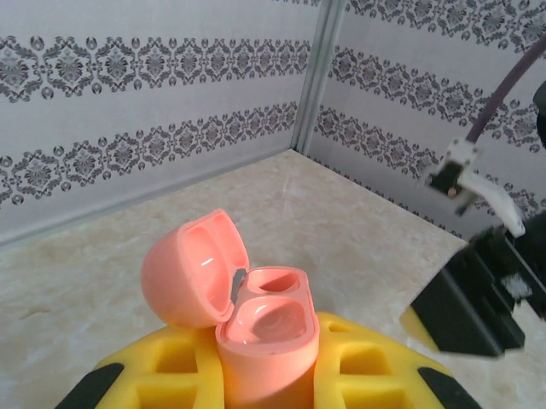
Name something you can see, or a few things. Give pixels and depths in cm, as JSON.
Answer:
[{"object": "orange charging case", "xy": [269, 340], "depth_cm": 6.9}]

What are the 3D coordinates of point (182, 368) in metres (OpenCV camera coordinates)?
(-0.018, 0.034, 0.071)

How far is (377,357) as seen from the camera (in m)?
0.068

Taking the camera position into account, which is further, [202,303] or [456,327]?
[456,327]

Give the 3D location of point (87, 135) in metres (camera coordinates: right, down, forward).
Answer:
(-0.250, -0.099, 0.463)

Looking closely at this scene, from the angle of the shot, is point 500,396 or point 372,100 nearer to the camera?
point 500,396

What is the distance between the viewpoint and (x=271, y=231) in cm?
54.1

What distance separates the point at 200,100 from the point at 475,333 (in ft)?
1.710

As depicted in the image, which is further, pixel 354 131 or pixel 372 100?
pixel 354 131

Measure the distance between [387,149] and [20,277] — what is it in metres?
0.678

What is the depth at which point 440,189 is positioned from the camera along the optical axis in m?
0.248

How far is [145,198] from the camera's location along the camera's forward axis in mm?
581

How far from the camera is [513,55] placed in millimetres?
534

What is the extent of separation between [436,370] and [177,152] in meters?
0.584

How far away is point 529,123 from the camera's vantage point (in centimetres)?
54.9

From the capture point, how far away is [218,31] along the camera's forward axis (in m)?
0.540

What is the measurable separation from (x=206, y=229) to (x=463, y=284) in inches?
7.53

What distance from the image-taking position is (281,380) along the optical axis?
0.061m
